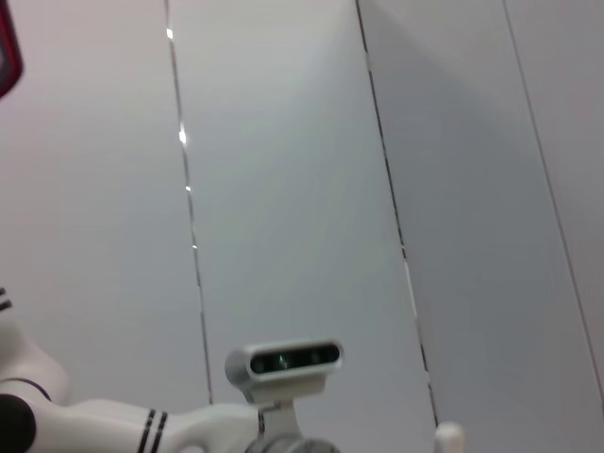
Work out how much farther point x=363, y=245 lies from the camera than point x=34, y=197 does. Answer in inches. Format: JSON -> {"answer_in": 6}
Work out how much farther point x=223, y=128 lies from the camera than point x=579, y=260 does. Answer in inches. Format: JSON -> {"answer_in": 13}
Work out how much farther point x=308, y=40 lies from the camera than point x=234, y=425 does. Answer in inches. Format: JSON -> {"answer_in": 23}
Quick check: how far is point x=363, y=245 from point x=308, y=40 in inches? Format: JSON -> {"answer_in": 17}
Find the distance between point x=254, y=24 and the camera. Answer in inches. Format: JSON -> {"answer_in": 44}
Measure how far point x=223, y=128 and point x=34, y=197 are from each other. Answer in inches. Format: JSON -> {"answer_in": 13}
